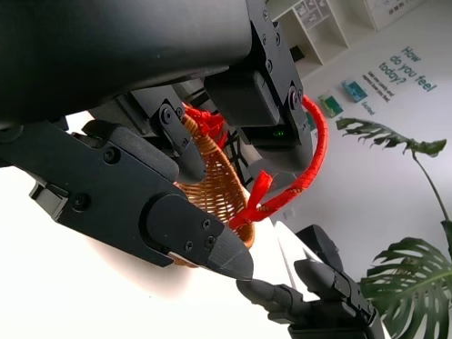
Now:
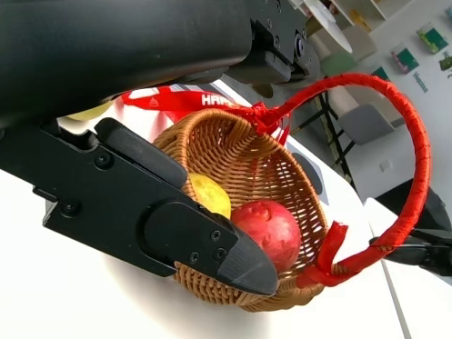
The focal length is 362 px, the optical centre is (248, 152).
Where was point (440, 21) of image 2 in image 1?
[337, 90]
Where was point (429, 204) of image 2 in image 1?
[325, 248]
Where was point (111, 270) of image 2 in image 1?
hidden
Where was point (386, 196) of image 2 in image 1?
hidden
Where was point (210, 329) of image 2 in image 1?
[157, 286]
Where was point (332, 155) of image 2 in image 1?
hidden
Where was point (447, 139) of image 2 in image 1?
[341, 192]
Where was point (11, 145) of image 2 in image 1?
on the gripper
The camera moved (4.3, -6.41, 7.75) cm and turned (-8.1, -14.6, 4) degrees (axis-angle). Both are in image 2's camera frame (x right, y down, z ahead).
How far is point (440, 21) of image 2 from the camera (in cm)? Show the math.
Same point in image 1: (337, 90)
Lens distortion: small
Corrected for the turn = (337, 90) rotated by (8.1, 14.6, -4) degrees = (442, 15)
Parallax in y = 15 − 21 = -6 px, too small to triangulate
Depth by eye ≈ 312.5 cm
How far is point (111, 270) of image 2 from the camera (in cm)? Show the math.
Same point in image 1: hidden, so can't triangulate
Depth by eye ≈ 26.2 cm
